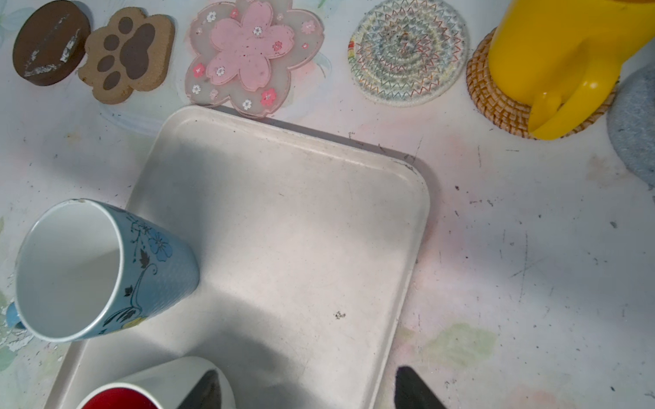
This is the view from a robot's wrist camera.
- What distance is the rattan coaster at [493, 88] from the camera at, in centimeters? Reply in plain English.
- The depth is 26.4 centimetres.
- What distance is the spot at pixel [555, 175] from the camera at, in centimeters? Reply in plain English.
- The depth is 24.6 centimetres.
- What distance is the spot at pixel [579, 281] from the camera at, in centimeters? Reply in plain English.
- The depth is 22.7 centimetres.
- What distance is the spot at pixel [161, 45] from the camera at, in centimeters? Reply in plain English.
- The depth is 32.9 centimetres.
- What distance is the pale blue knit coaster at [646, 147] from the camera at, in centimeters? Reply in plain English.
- The depth is 23.7 centimetres.
